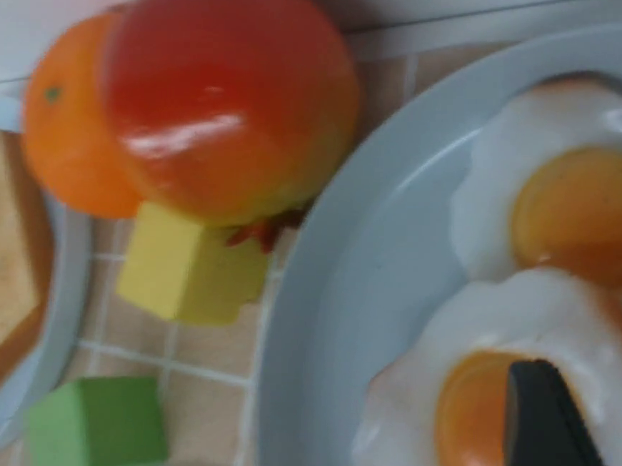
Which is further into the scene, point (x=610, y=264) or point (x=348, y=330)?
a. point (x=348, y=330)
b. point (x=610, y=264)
a.
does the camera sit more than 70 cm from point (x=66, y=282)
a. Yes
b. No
b.
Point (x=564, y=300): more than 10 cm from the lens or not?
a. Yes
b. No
a.
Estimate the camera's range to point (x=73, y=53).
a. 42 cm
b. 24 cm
b.
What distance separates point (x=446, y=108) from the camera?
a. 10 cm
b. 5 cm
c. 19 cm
c.
